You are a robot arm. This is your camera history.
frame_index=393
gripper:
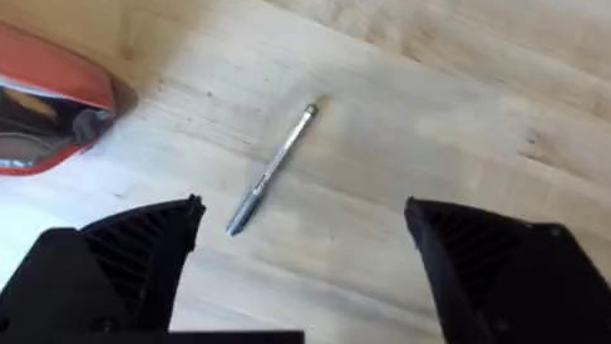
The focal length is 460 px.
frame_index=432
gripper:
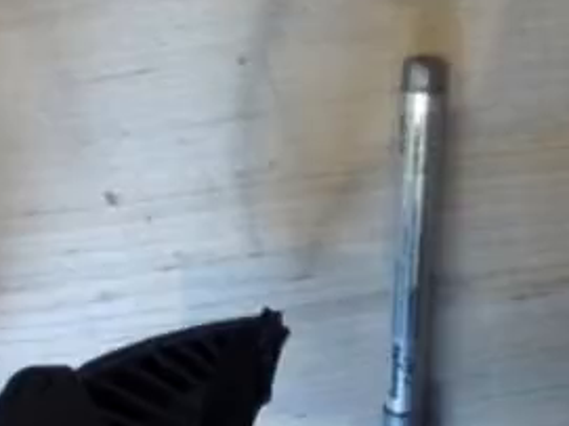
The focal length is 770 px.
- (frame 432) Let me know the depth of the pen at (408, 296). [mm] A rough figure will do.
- The camera is 207 mm from the pen at (408, 296).
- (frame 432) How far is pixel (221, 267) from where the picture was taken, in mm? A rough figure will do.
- About 229 mm from the camera.
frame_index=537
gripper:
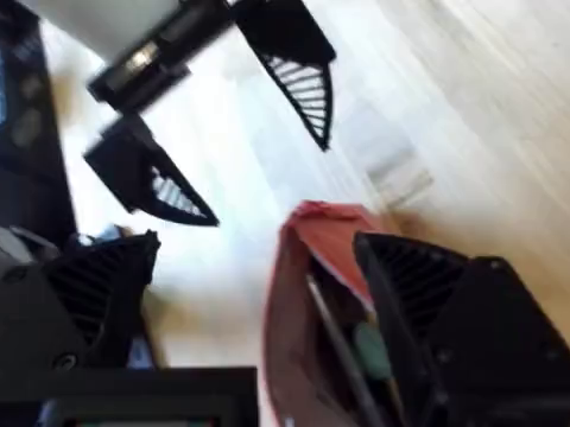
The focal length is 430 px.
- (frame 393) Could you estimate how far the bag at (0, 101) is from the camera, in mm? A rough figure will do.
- 359 mm, roughly.
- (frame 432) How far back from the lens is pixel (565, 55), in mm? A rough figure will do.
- It's 193 mm away.
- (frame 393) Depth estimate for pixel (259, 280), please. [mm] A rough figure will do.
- The depth is 452 mm.
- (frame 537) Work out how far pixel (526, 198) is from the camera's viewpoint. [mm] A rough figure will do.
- Roughly 347 mm from the viewpoint.
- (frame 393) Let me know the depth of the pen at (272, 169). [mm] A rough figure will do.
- Estimated at 425 mm.
